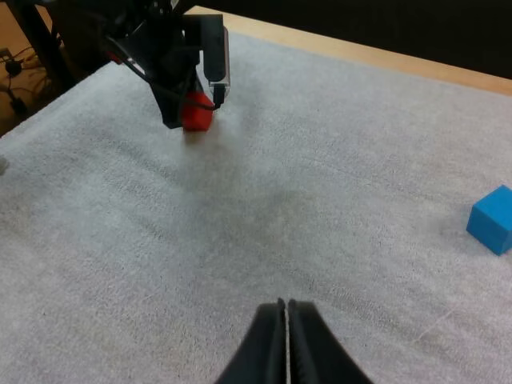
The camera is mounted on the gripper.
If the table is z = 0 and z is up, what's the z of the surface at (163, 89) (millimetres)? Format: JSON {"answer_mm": 96}
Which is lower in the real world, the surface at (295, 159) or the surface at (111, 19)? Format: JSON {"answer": "surface at (295, 159)"}
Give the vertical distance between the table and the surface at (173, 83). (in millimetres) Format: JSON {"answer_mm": 92}
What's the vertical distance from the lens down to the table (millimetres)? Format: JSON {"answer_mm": 404}
